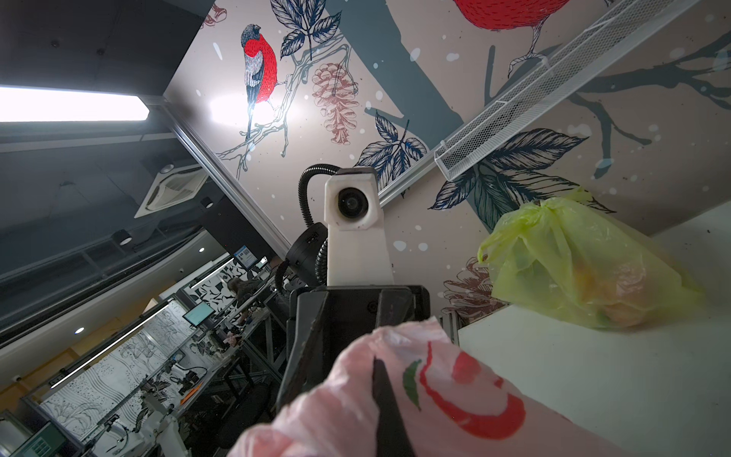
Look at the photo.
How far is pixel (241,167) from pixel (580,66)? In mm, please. Roughly 773 millimeters
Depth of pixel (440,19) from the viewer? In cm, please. Roughly 50.5 centimeters
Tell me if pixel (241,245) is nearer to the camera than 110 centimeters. Yes
